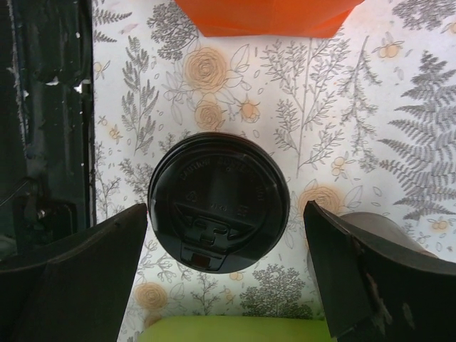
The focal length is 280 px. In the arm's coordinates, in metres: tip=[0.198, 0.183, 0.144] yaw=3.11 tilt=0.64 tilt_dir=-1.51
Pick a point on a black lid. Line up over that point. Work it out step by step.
Black lid: at (219, 197)
Where the gripper would land: (226, 205)
Gap right in the picture: about -0.004 m
Gap up in the picture: about 0.005 m
Picture right, in the arm's axes = (cos(yaw), sin(yaw)) = (cos(3.11), sin(3.11)) = (-1.000, 0.032)
Picture up, in the arm's axes = (-sin(yaw), cos(yaw)) = (-0.032, -1.000)
Move = gap right * picture right + gap up * picture up = -0.004 * (-1.000, 0.032) + 0.005 * (-0.032, -1.000) = (0.004, -0.005) m
Target = tip + move = (0.198, 0.183) + (0.004, -0.005) = (0.202, 0.178) m
Distance to move = sqrt(0.004^2 + (-0.005)^2) = 0.006 m
Lined up before moving (within 0.02 m)? 0.006 < 0.02, so yes
